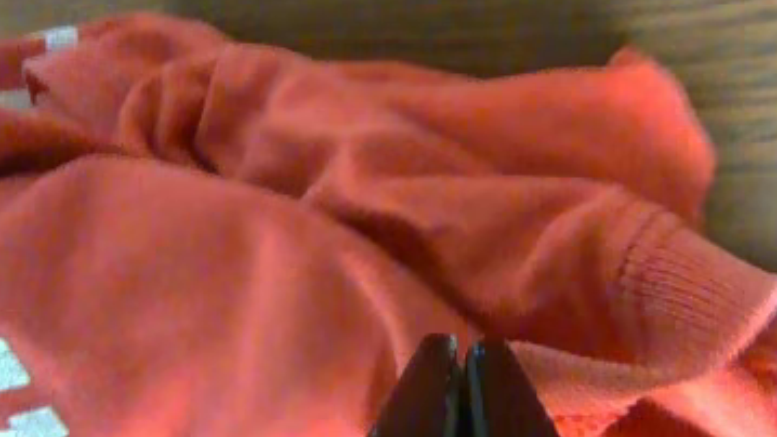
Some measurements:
Prompt: How much approach distance remains between the fingertips and the red garment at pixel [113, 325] in mm?
Response: 13 millimetres

Prompt: Compute the lateral displacement of the red garment from the center of the fingertips. Measure in mm.
Response: Left 54 millimetres

